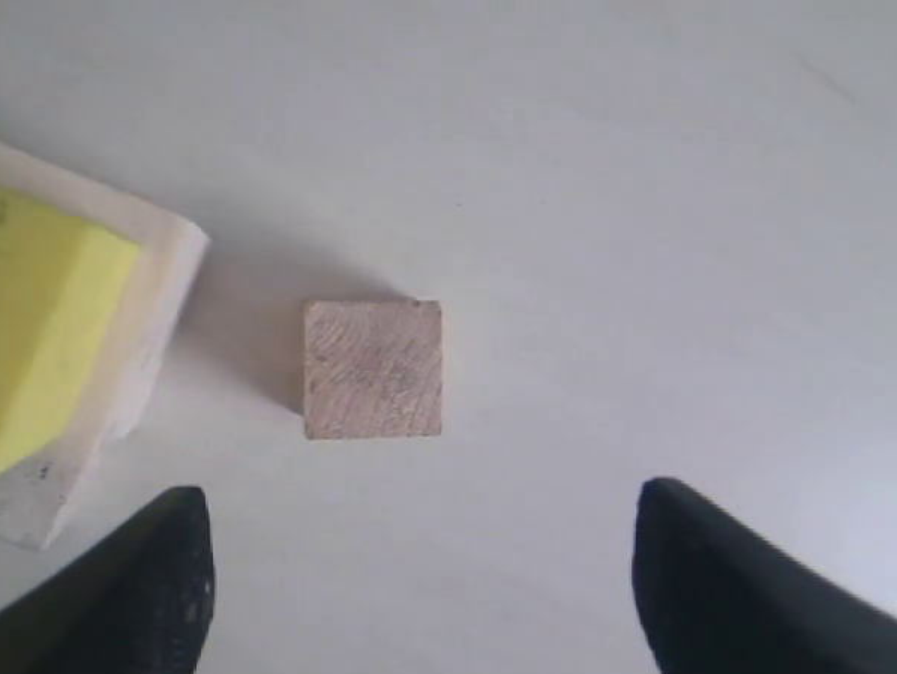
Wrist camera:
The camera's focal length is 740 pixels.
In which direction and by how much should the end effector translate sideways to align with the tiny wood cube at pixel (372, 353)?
Something like 1.5 centimeters left.
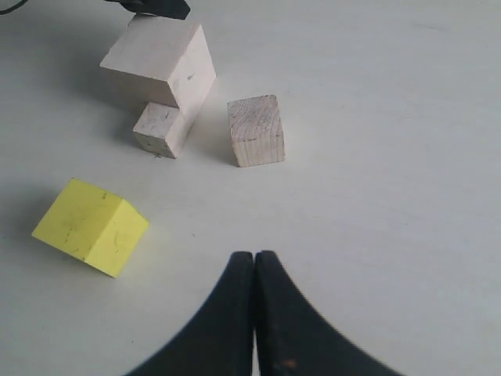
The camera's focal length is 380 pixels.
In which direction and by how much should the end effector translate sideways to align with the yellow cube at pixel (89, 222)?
Something like 13.5 centimeters left.
